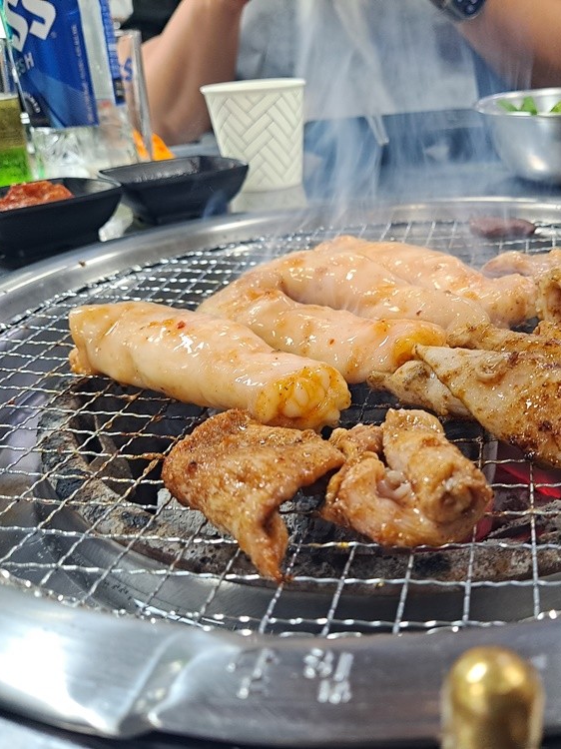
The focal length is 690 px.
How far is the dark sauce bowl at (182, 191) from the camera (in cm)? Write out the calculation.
Edge pixels: (120, 188), (248, 170)
Real span: about 8.2 cm
Span in the image = sqrt((248 - 120)^2 + (188 - 170)^2) = 129 px
Distance = focal length * real span / span in the image = 690 * 8.2 / 129 = 43.9 cm
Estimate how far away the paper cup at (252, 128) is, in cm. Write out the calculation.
Edge pixels: (252, 80), (252, 192)
Real span: about 8.1 cm
Span in the image = 192 - 80 = 112 px
Distance = focal length * real span / span in the image = 690 * 8.1 / 112 = 49.9 cm
